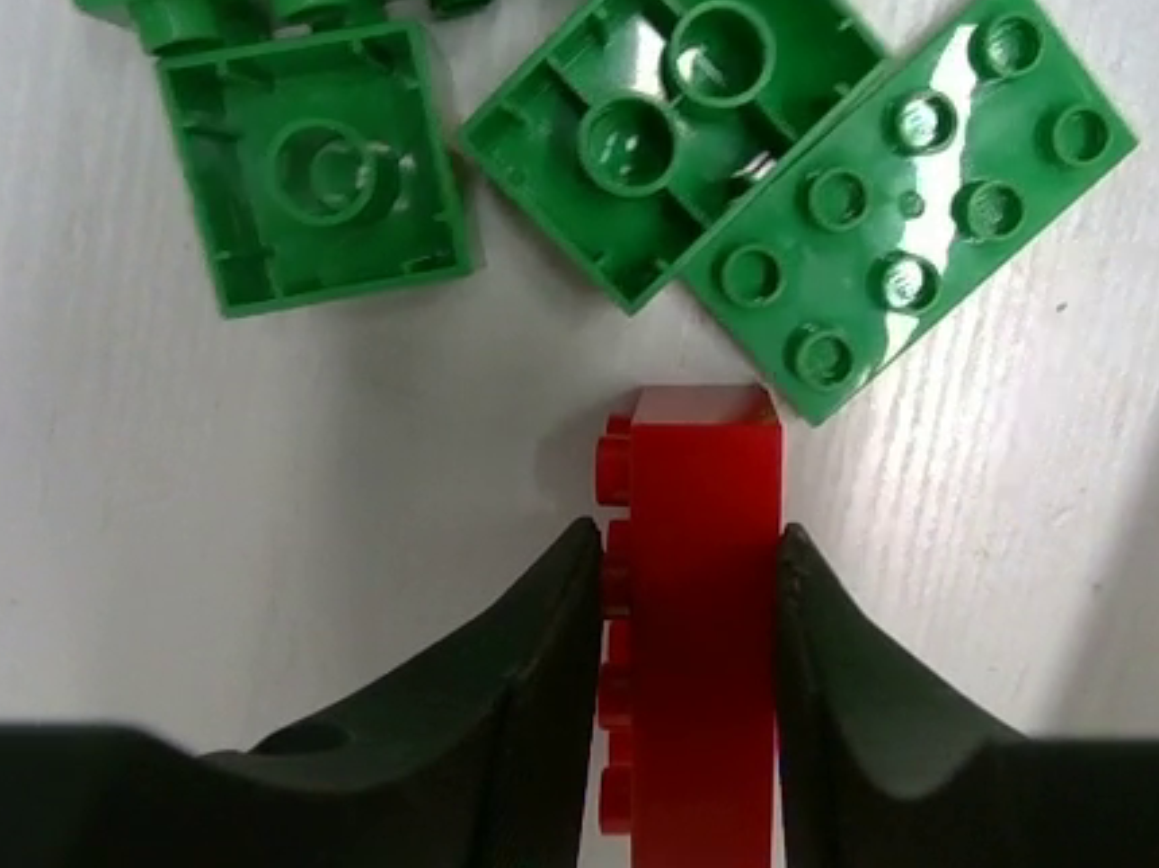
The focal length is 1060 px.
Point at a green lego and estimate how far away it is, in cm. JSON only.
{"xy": [718, 49], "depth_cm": 13.9}
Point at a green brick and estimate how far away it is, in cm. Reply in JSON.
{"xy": [322, 184], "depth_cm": 13.6}
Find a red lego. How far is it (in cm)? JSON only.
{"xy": [688, 462], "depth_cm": 13.3}
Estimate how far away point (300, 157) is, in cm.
13.4
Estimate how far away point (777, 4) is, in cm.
13.6
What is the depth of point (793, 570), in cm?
12.3
